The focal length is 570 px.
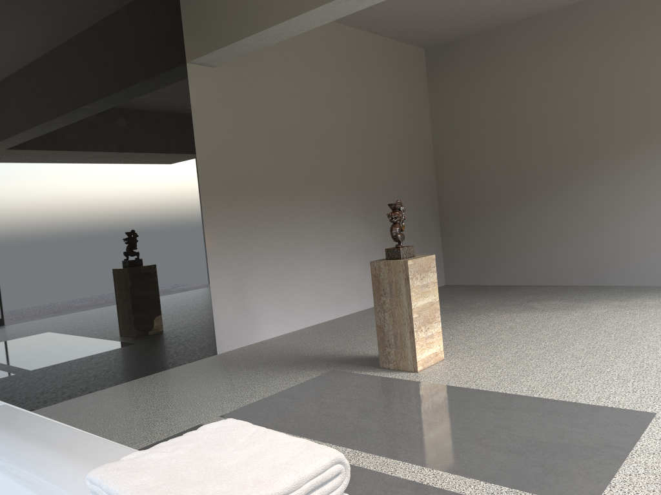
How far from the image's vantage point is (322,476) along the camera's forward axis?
880 millimetres

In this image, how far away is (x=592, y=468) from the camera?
2.09m

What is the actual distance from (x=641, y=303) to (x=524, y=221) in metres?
1.84

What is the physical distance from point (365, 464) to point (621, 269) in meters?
4.70

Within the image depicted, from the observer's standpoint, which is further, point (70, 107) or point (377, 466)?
point (70, 107)

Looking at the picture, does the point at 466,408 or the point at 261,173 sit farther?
the point at 261,173

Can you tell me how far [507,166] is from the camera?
21.8ft

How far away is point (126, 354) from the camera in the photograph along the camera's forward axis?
13.1 feet

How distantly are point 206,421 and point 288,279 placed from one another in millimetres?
2295

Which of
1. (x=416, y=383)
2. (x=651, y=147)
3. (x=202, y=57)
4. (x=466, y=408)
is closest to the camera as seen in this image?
(x=466, y=408)

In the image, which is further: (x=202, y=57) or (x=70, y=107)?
(x=202, y=57)

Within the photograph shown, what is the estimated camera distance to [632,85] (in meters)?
5.74

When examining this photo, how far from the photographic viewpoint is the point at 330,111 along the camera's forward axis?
577 cm

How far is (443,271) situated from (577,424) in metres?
4.84

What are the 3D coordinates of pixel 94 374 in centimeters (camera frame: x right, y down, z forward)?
(-157, 88, 380)

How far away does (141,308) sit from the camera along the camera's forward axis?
4080 millimetres

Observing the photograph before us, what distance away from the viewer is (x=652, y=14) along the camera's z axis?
5566 mm

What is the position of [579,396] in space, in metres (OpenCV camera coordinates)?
(1.24, 0.77, 2.84)

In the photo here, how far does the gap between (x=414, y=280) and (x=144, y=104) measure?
2339 millimetres

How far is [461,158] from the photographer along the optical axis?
23.0 ft

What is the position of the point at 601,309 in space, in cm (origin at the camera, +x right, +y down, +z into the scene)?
(232, 58, 489)

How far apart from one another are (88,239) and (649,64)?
5364mm

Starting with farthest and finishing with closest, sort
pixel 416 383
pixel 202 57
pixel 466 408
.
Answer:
pixel 202 57 → pixel 416 383 → pixel 466 408
